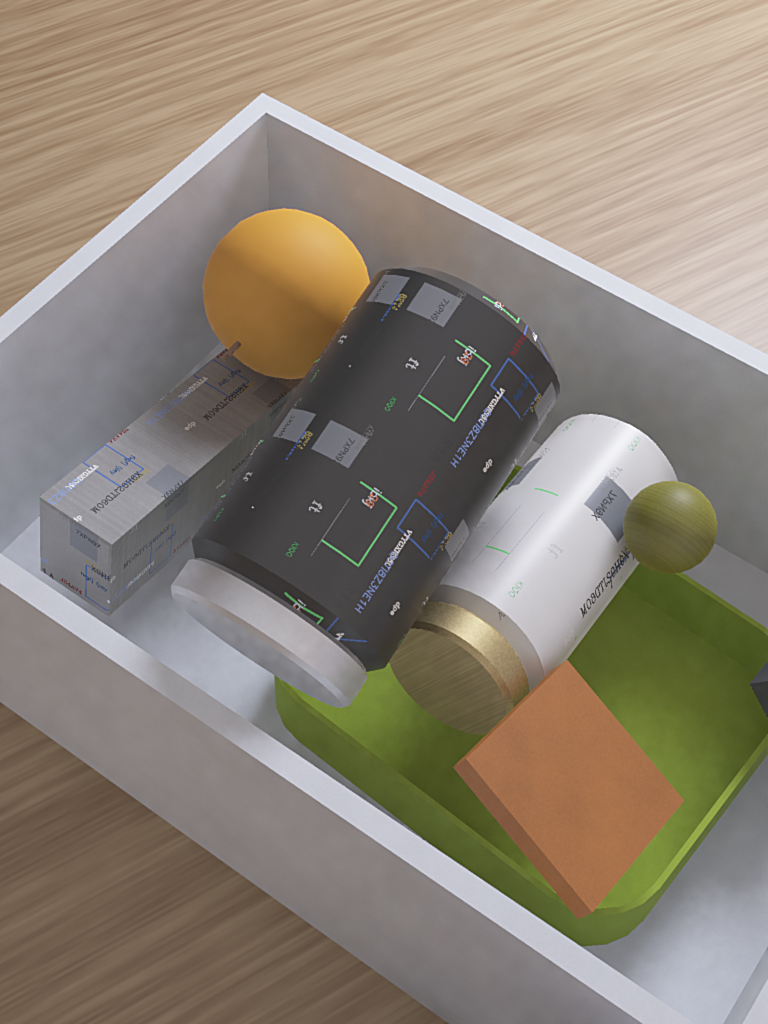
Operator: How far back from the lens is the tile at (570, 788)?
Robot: About 53.7 centimeters.
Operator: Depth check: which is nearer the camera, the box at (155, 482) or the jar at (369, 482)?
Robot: The jar.
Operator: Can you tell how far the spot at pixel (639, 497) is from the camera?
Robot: About 58.2 centimeters.
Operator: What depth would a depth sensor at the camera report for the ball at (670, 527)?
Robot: About 57.0 centimeters.
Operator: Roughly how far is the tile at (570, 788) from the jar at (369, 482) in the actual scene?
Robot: About 12.9 centimeters.
